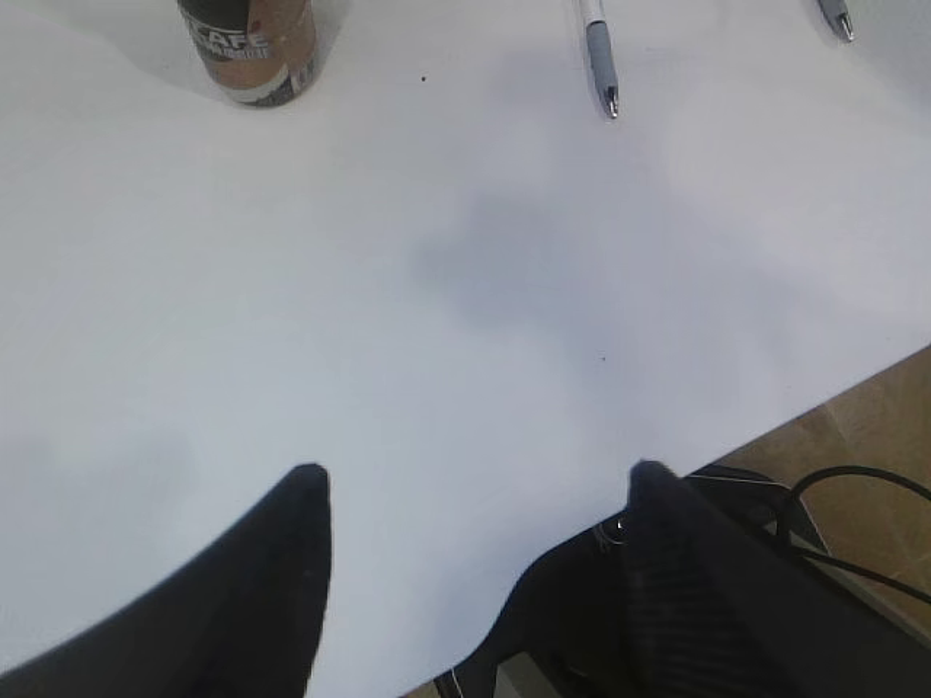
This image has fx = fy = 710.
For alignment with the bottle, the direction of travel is left.
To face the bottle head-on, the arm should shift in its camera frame up.
